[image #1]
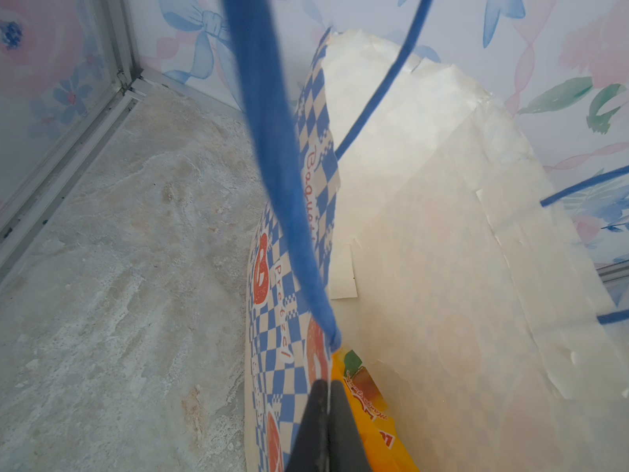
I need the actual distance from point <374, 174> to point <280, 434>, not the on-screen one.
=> ~226 mm.
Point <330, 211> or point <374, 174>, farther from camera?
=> Point <374, 174>.
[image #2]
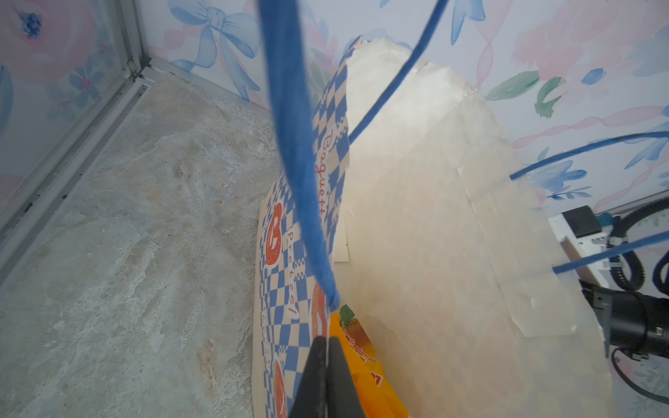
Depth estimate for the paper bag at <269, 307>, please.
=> ~168 mm.
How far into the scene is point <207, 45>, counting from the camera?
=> ~413 mm.
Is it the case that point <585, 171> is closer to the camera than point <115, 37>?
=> No.
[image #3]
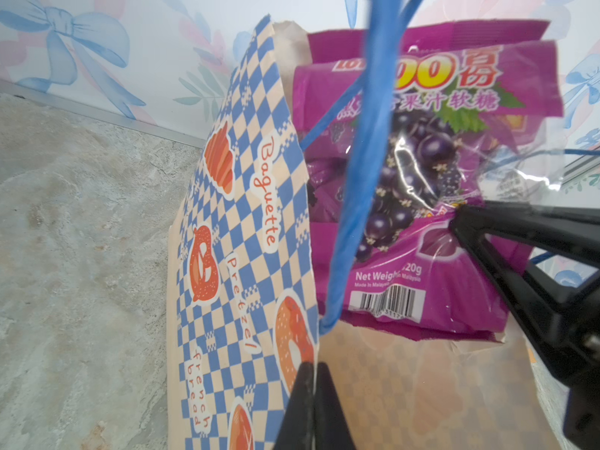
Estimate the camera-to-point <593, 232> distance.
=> ~91 mm.
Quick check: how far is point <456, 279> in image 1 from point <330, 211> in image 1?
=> ~186 mm.
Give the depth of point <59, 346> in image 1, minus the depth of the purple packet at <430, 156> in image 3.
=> 143 mm.
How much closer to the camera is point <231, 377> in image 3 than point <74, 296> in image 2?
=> 93 mm.
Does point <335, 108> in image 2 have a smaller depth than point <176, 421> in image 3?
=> Yes.
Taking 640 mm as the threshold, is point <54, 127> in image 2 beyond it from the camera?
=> No.
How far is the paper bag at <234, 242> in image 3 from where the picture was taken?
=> ~161 mm.
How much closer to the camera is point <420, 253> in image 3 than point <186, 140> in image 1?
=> 277 mm.
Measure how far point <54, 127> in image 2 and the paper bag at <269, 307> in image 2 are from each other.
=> ~409 mm.
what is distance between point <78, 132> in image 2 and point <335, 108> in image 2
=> ~438 mm.
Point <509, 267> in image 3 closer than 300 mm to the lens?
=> Yes.
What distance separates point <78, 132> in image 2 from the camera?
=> ~343 mm.
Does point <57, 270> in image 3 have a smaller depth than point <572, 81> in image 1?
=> Yes.
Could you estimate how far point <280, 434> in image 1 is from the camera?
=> ~138 mm.
